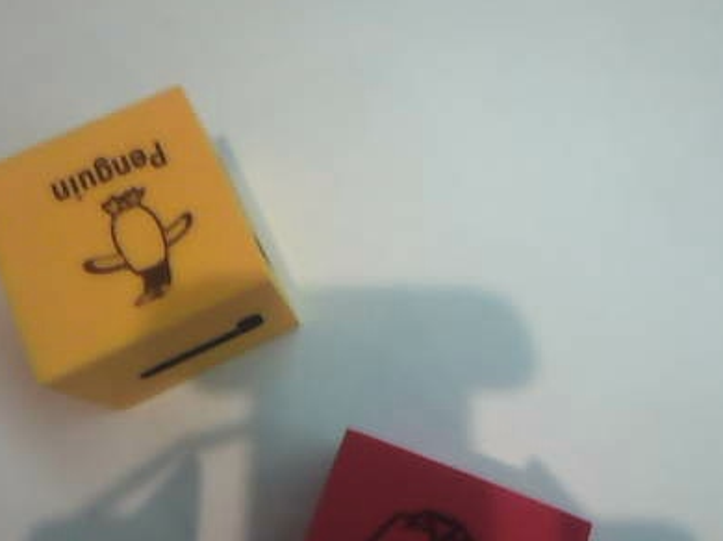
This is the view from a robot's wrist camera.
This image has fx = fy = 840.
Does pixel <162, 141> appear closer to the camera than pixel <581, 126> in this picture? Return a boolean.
true
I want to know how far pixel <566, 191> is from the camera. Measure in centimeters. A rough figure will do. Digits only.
23
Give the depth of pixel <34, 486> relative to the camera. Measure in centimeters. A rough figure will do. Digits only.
22
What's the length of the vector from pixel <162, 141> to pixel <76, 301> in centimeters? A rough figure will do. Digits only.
4
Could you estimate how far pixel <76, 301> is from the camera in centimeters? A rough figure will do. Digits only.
18
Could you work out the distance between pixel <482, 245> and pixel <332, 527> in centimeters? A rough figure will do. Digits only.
9
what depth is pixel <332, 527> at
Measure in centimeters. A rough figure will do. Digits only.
16
